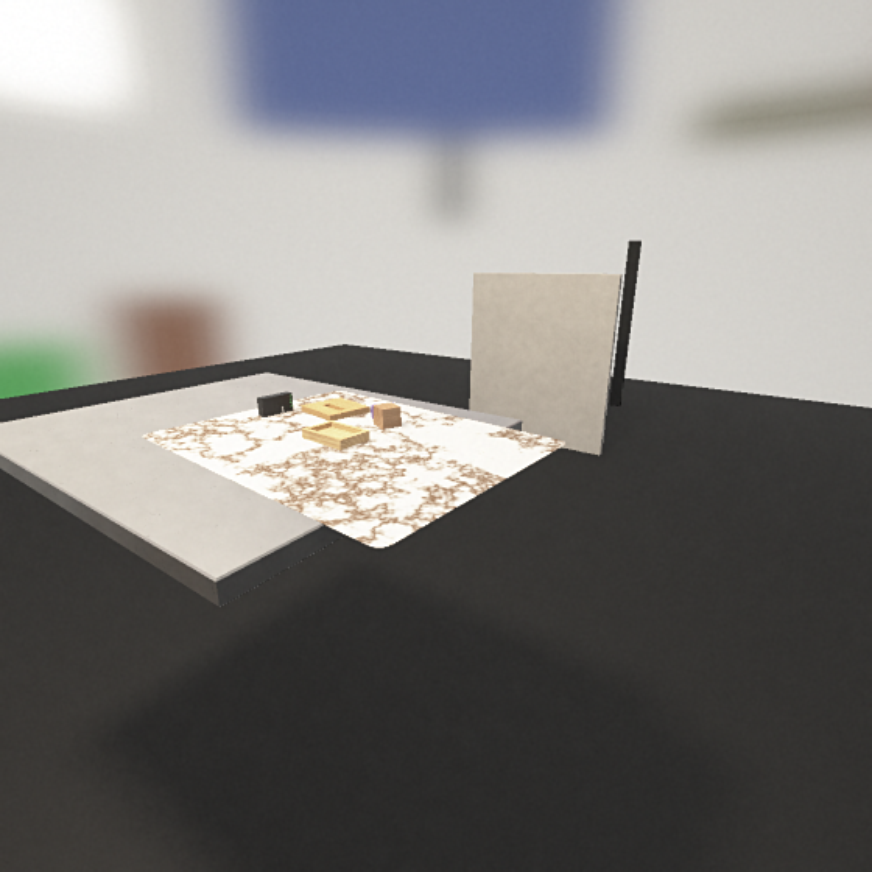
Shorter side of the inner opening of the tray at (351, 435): 0.05 meters
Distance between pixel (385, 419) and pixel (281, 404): 0.22 meters
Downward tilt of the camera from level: 18°
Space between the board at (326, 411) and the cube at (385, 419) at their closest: 0.07 meters
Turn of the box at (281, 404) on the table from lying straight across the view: 51°
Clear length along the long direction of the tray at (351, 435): 0.07 meters
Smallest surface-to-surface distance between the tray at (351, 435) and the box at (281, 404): 0.14 meters
